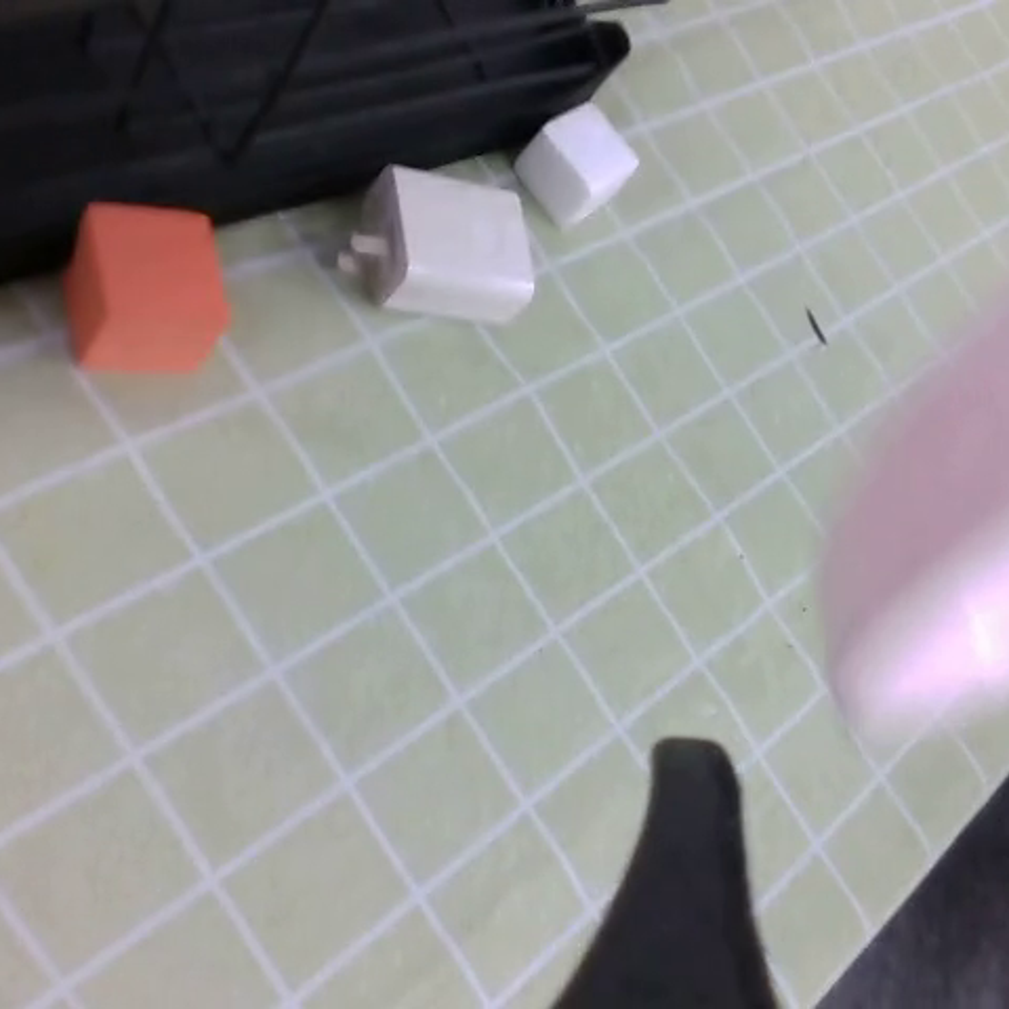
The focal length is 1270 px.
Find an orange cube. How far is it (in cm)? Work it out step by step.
Location: (146, 284)
Edges: (147, 207), (147, 373)
Span in the image = 373 − 207 = 166 px
True span ≈ 5.0 cm
Distance = focal length × true span ÷ span in the image = 1270 × 5.0 ÷ 166 = 38.3 cm
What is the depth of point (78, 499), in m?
0.371
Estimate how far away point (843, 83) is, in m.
0.672
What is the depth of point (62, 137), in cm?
37.9
